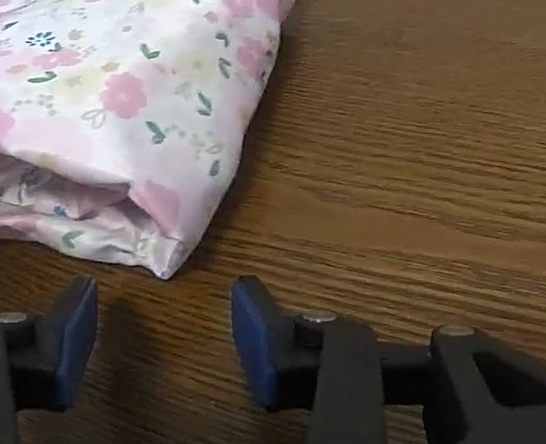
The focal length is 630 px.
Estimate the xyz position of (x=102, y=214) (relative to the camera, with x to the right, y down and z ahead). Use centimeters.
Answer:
(-5.2, -0.2, 18.9)

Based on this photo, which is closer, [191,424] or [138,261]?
[191,424]

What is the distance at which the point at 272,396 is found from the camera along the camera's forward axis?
9.7cm

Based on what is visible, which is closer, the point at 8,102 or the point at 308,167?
the point at 8,102

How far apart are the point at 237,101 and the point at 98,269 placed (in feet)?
0.239

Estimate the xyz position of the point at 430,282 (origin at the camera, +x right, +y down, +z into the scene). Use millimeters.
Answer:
(48, 19, 187)

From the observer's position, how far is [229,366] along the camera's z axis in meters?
0.174

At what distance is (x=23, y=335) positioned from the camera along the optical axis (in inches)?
3.59

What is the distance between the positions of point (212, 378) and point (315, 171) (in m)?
0.088

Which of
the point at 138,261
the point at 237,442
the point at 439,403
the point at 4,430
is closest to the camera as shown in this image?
the point at 4,430

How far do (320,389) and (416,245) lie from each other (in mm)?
125

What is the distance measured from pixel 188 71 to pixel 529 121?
0.445 ft

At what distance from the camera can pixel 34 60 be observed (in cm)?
18.9

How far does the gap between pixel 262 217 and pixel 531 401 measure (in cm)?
14.1

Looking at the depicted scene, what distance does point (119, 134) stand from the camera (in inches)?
6.64

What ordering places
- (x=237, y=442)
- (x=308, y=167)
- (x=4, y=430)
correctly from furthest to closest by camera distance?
(x=308, y=167) > (x=237, y=442) > (x=4, y=430)

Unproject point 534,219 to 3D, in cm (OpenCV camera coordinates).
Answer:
(8.9, 0.1, 19.9)

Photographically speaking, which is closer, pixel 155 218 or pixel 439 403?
pixel 439 403

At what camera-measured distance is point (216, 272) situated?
0.650 feet

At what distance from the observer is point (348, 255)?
0.649 feet

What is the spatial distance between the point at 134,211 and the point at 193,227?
0.063ft

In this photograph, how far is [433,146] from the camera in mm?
229

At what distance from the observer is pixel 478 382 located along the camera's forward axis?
0.261 ft
